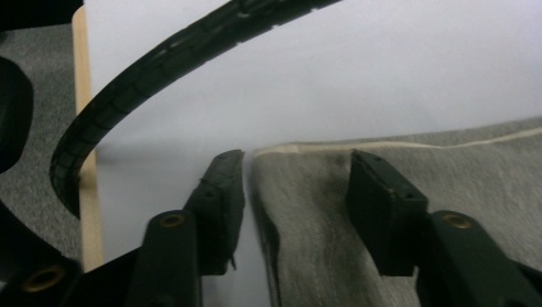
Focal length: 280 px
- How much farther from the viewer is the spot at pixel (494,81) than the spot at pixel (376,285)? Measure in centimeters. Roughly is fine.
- 7 cm
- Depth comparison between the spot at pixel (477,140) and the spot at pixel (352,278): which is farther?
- the spot at pixel (477,140)
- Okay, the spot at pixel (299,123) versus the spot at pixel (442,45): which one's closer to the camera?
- the spot at pixel (299,123)
